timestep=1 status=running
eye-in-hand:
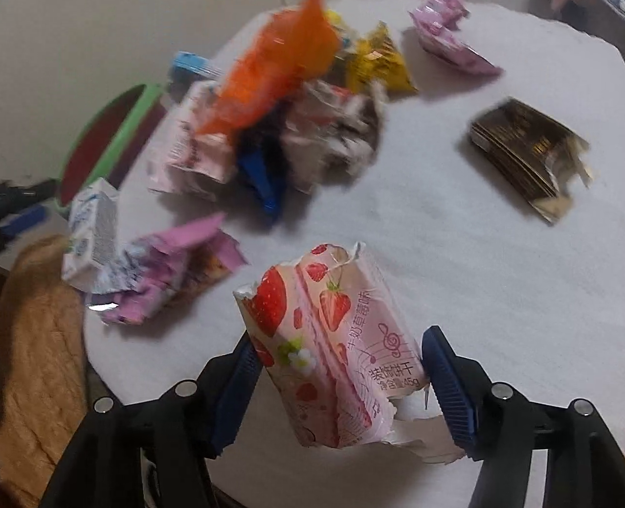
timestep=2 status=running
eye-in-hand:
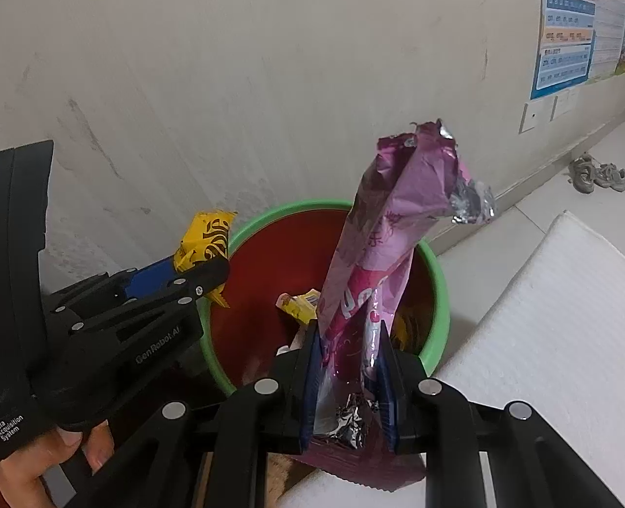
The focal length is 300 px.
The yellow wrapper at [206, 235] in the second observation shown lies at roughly 198 millimetres from the camera.
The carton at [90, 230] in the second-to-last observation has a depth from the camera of 243 millimetres.
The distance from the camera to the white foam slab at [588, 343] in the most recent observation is 188 millimetres.
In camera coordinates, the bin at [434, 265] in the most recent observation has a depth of 255 millimetres.
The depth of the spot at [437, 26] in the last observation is 318 millimetres.
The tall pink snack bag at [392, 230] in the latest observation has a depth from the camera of 95 millimetres.
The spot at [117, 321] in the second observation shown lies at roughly 108 millimetres from the camera.
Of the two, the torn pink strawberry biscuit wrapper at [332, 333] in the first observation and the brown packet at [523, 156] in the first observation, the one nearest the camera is the torn pink strawberry biscuit wrapper.
